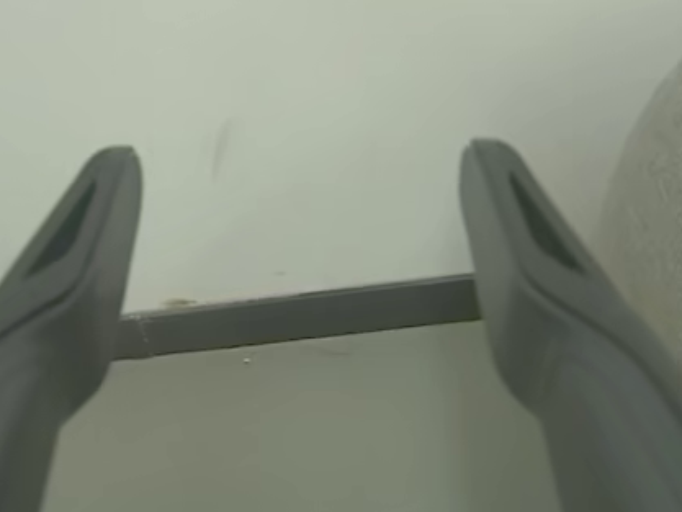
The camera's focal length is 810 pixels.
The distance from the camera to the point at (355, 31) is 518 mm.
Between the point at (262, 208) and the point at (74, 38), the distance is 182 mm.
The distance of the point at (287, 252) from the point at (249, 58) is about 167 mm.
